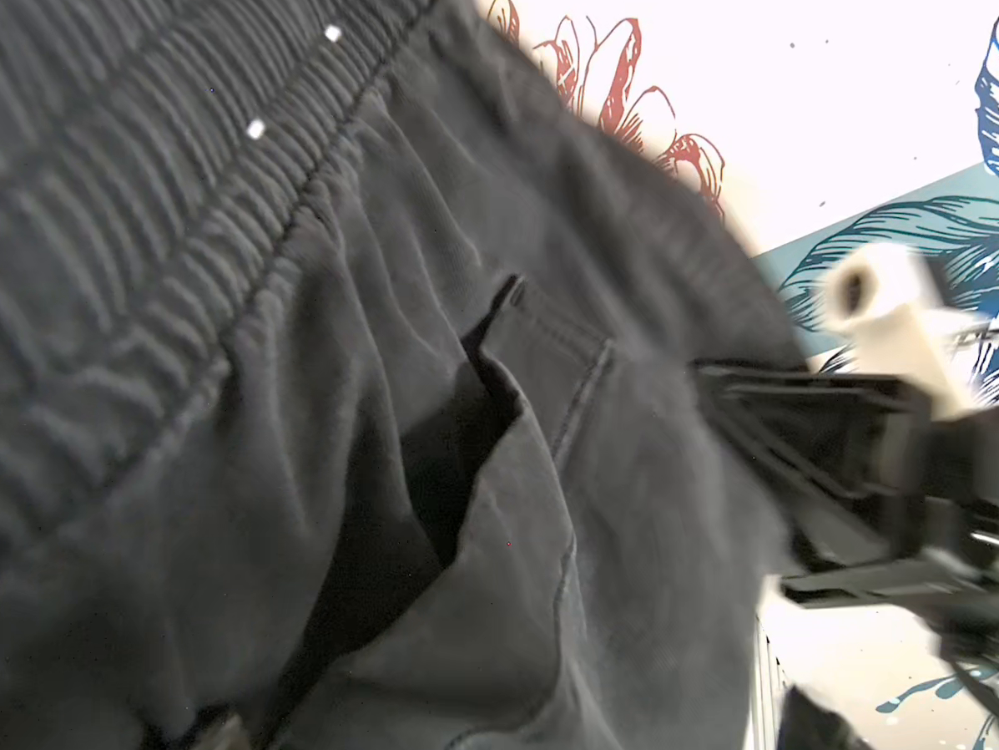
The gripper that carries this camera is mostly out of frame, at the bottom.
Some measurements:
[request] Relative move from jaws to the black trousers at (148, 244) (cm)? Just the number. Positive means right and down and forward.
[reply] (-4.8, -7.3, 1.3)
